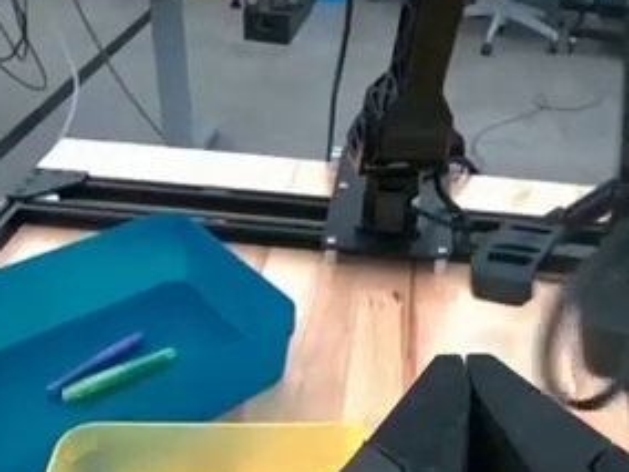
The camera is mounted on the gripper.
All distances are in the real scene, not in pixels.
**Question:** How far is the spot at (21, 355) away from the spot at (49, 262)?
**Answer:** 7.7 cm

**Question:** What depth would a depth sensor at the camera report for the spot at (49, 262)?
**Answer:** 60.1 cm

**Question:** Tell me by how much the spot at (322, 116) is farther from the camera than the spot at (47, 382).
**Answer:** 257.5 cm

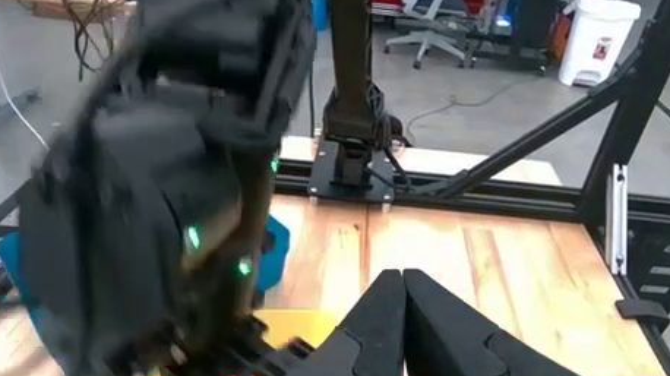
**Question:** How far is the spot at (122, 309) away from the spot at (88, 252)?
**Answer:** 2.5 cm

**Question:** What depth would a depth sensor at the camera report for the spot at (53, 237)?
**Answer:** 17.7 cm

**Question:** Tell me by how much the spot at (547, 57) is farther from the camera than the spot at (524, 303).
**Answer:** 349.1 cm

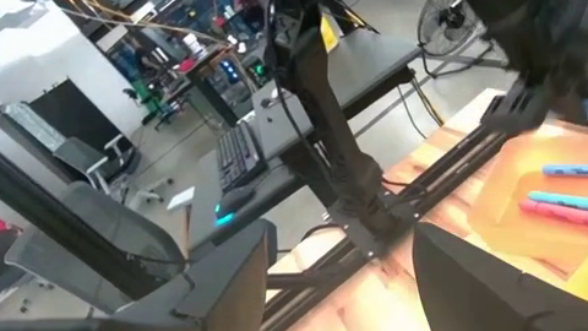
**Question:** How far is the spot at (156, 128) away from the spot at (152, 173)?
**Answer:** 90.5 cm

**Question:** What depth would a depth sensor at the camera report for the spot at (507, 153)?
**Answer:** 64.7 cm

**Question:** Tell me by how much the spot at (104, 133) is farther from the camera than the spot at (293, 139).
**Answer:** 430.3 cm

